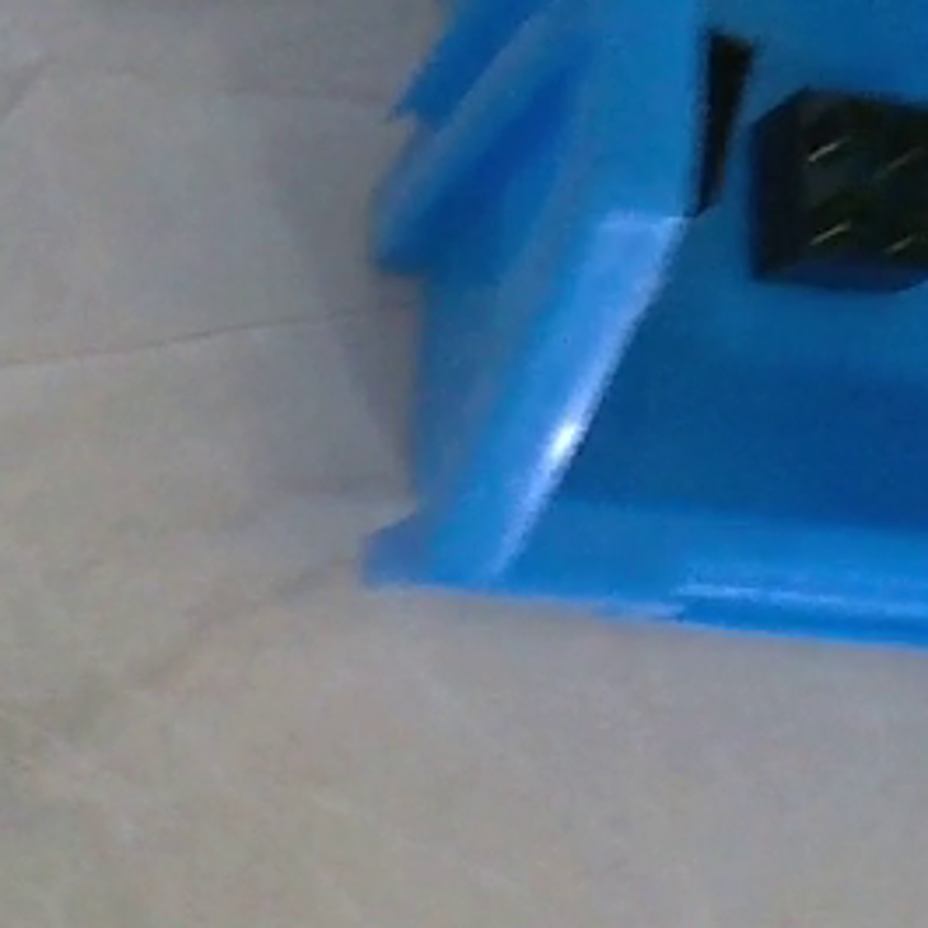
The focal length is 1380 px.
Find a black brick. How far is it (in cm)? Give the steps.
Location: (852, 187)
Endpoints: (852, 92), (852, 292)
Span in pixels = 292 − 92 = 200 px
Actual span ≈ 3.7 cm
Depth = focal length × actual span / span in pixels = 1380 × 3.7 / 200 = 25.5 cm
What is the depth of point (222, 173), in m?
0.242
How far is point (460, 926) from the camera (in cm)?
24.4
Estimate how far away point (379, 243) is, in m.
0.240
